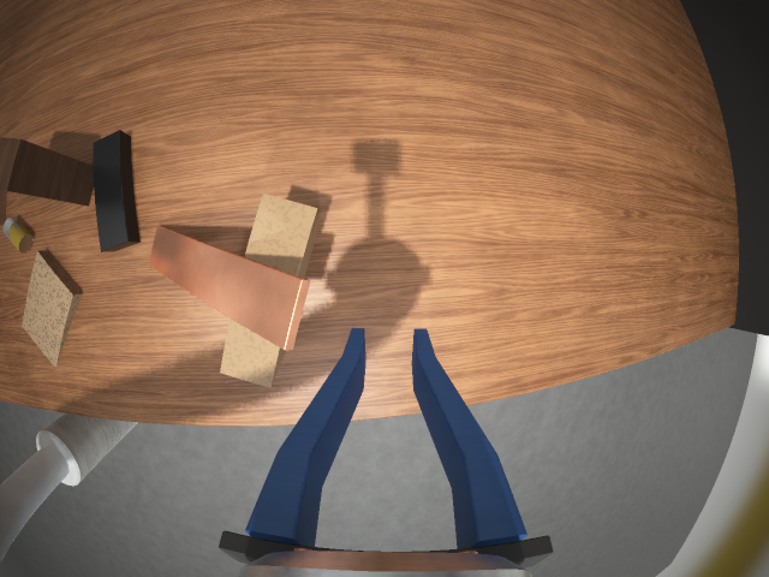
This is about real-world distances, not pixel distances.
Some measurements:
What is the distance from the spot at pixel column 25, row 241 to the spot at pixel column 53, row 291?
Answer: 8.4 centimetres
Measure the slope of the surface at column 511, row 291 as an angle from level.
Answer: 0 degrees
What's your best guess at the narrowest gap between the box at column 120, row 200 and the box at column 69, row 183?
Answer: 0.9 centimetres
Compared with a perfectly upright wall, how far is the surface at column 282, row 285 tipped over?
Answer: 52 degrees
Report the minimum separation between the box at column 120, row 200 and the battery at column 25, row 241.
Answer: 13.4 centimetres
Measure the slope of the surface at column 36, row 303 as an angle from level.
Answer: 9 degrees
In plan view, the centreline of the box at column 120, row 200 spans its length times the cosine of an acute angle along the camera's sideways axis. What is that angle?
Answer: 78 degrees
